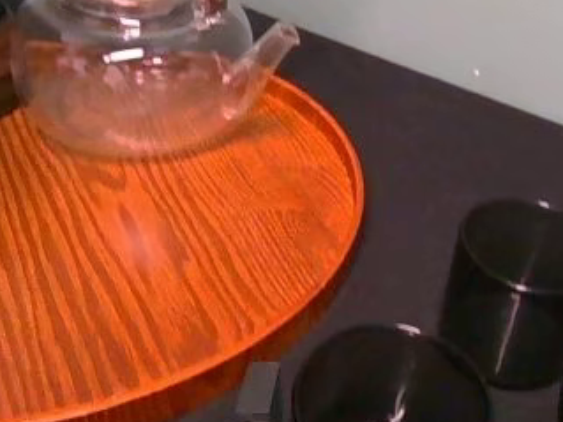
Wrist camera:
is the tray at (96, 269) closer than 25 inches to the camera yes
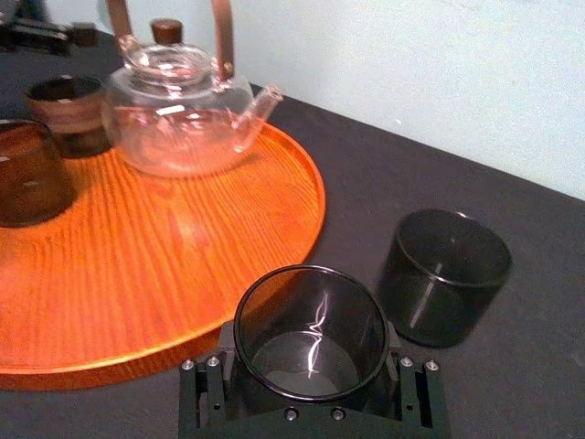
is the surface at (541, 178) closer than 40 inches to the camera yes
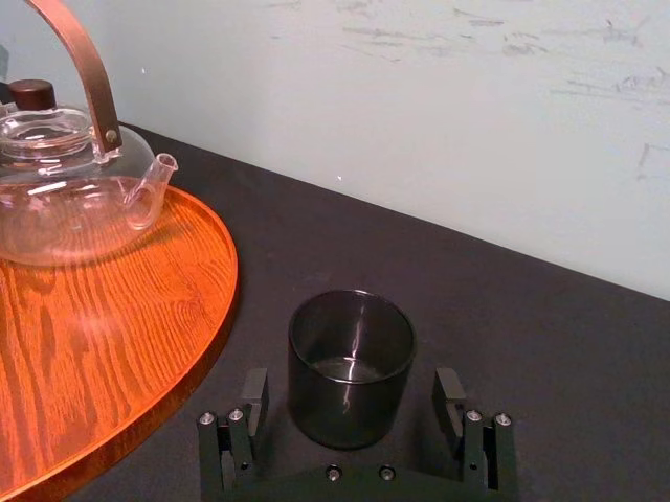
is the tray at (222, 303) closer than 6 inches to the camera no
